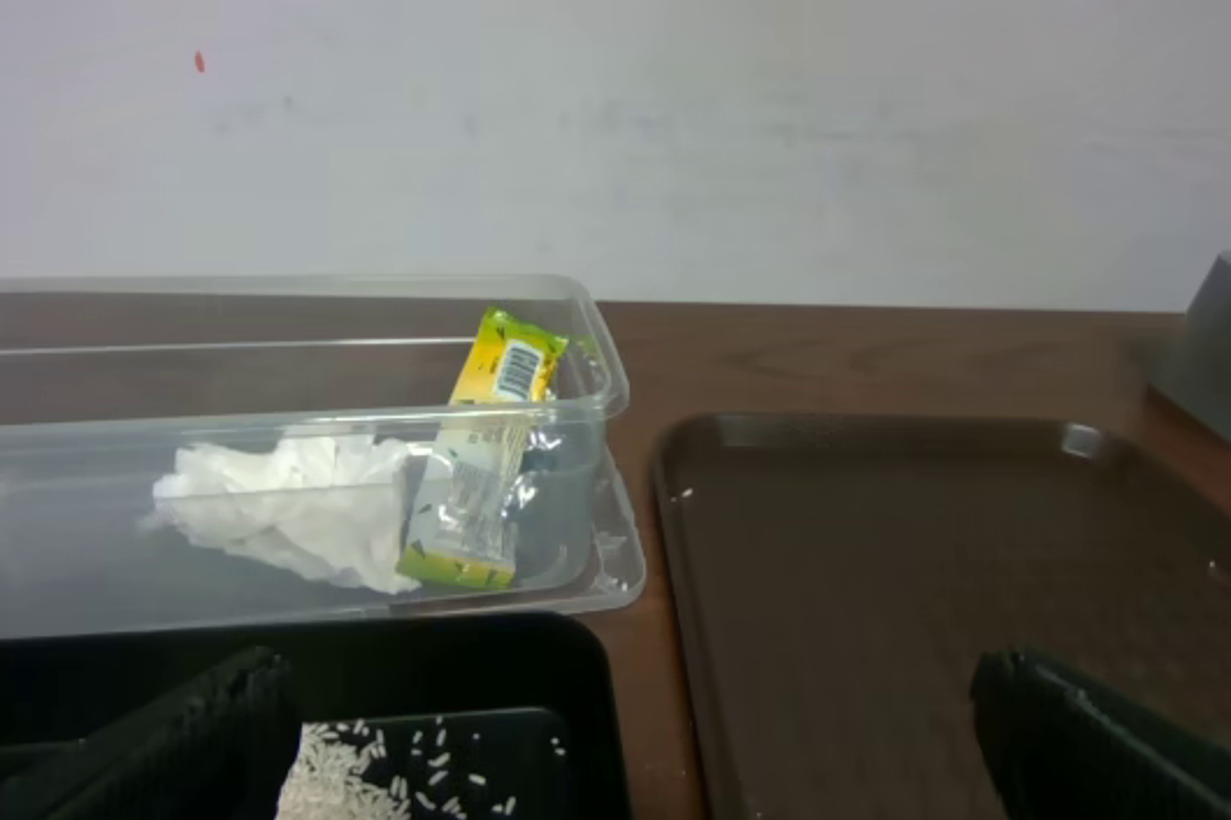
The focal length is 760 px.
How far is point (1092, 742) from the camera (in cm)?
7.4
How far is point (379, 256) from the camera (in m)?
0.57
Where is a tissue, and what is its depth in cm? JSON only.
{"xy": [293, 507], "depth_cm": 32.7}
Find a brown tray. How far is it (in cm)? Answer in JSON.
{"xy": [893, 544], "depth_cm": 37.7}
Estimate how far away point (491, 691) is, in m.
0.28
